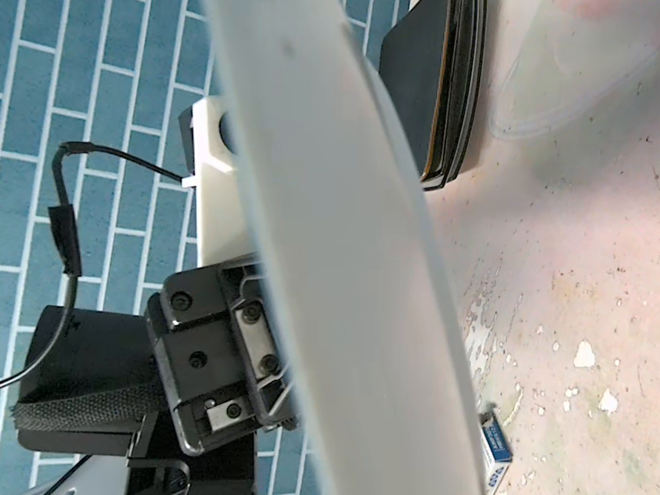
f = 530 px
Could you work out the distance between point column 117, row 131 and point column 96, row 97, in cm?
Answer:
4 centimetres
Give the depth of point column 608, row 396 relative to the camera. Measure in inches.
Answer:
12 inches
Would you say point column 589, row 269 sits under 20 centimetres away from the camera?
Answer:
no
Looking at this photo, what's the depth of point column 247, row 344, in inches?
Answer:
8 inches
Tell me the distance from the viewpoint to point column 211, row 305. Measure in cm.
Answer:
22 centimetres
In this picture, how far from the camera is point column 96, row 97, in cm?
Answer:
77 centimetres
